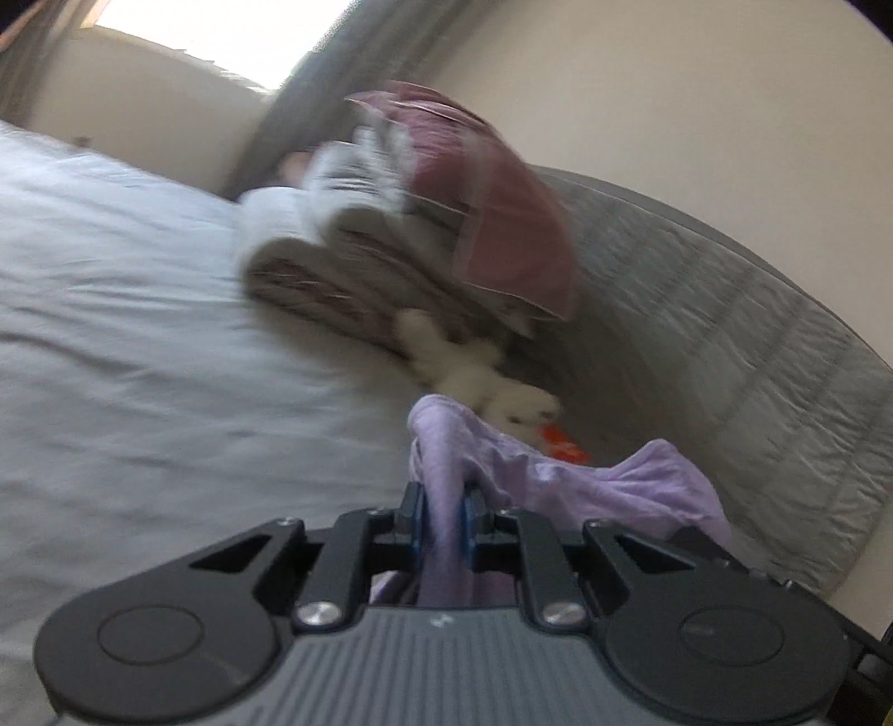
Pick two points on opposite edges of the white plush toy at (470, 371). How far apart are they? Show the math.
Physical span ~ 30.4 cm
Opposite edges: (395, 326), (552, 420)
Span in the image = sqrt((552 - 395)**2 + (420 - 326)**2) = 183 px
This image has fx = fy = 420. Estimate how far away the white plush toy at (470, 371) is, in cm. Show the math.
Distance from the camera = focal length * physical span / span in the image = 420 * 30.4 / 183 = 69.8 cm
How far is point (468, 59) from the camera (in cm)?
179.7
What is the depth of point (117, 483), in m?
0.22
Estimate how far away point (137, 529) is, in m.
0.21
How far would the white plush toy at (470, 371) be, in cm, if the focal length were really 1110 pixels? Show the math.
Distance from the camera = focal length * physical span / span in the image = 1110 * 30.4 / 183 = 184.4 cm
